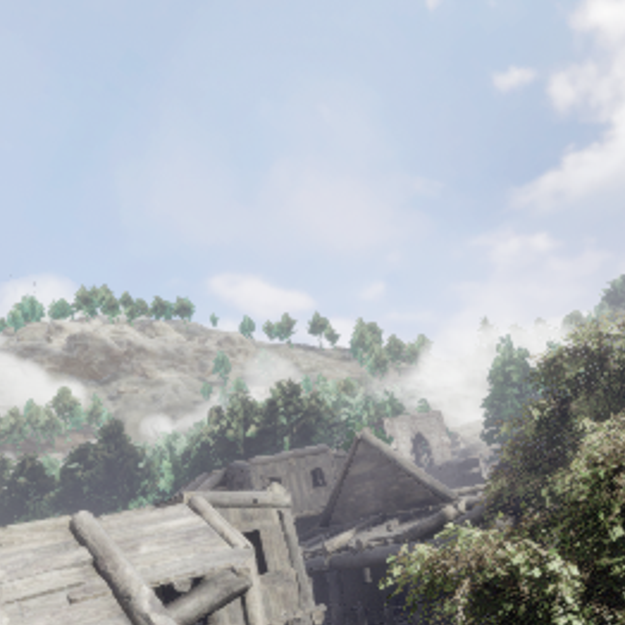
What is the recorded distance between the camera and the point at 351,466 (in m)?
28.7

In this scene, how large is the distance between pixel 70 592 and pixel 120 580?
0.85 metres

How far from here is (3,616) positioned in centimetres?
1266

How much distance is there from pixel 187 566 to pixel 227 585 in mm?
890

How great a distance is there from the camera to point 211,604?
14364 mm

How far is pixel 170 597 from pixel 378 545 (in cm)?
756

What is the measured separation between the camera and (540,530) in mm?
11665

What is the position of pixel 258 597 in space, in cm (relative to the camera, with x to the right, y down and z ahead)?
(-98, 565, 1497)

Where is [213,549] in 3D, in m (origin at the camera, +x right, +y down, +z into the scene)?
(-1.87, 4.74, 15.11)

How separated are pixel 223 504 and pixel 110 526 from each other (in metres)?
2.65

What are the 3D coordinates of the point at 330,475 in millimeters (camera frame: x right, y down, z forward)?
(1070, 8561, 38842)

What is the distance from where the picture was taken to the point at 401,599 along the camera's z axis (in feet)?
84.6

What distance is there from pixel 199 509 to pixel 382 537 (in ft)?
28.3

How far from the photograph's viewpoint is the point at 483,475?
5574 cm

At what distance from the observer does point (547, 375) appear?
63.5 feet

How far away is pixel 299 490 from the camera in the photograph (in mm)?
37826

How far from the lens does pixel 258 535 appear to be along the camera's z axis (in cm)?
1787

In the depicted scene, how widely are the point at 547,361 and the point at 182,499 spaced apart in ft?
30.9
